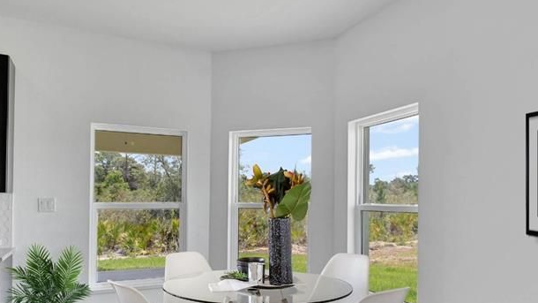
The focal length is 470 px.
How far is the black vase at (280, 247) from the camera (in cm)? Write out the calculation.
Edge pixels: (278, 217), (280, 286)
True size ≈ 39.2 cm
Size in pixels = √((280 − 278)² + (286 − 217)²) = 69 px
Depth = focal length × true size ÷ size in pixels = 470 × 39.2 ÷ 69 = 267.0 cm
